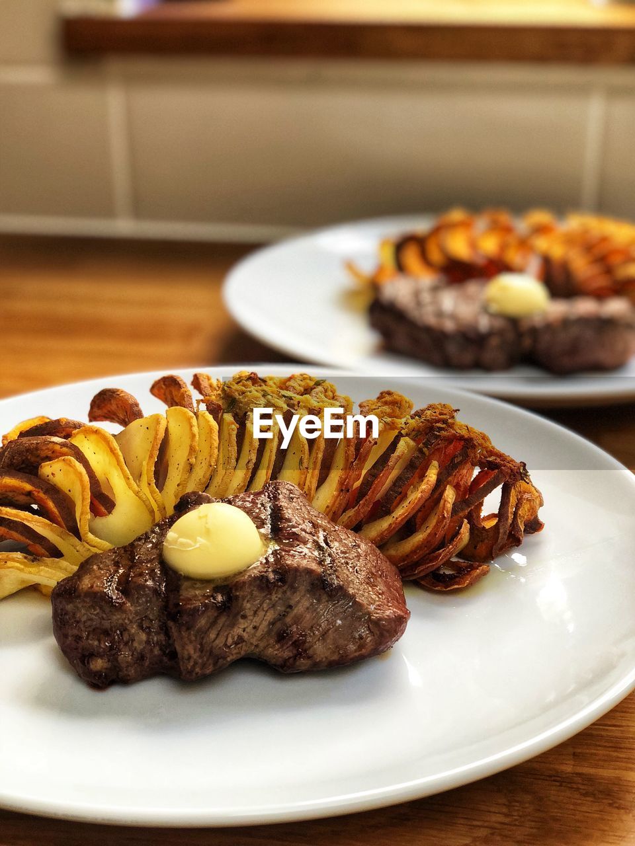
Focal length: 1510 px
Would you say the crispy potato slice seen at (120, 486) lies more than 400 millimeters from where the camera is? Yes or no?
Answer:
yes
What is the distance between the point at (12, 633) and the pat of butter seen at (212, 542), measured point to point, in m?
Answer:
approximately 0.09 meters
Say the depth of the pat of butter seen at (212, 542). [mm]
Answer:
approximately 528 millimeters
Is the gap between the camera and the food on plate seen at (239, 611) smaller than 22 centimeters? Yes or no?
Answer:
no
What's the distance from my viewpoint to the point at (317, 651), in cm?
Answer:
approximately 53 centimeters
